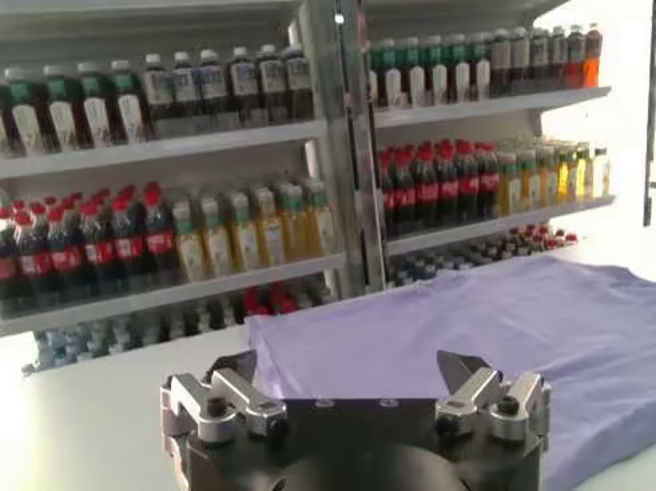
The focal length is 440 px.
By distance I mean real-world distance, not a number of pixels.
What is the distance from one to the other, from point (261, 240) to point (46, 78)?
621 millimetres

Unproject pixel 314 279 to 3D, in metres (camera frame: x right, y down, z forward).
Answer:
(-0.044, 0.111, 1.431)

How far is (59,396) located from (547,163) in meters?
1.41

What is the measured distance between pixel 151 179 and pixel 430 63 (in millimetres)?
905

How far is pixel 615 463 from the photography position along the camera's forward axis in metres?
0.32

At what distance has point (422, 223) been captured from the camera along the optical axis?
1.31 meters

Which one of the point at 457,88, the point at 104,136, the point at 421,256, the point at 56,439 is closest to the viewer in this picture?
the point at 56,439

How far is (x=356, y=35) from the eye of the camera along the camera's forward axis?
1.02m

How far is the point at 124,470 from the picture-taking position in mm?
370

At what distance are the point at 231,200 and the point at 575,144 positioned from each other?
1.11 meters

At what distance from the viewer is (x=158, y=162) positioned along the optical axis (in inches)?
53.16

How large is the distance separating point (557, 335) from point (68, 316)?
1.02 meters

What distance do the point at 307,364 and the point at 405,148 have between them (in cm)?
112.2

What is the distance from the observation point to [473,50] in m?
1.31

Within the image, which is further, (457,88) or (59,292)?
(457,88)

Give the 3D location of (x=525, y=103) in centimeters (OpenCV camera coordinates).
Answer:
(60.6, -43.5, 136.1)

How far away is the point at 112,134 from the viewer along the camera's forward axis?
1053mm

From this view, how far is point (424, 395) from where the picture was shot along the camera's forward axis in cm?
42.9

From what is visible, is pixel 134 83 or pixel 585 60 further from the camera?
pixel 585 60

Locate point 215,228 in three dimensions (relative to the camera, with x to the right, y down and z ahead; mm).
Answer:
(-286, -42, 1118)

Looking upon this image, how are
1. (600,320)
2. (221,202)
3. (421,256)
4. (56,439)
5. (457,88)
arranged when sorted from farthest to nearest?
1. (421,256)
2. (457,88)
3. (221,202)
4. (600,320)
5. (56,439)

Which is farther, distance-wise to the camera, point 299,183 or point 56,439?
point 299,183

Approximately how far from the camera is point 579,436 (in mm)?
348
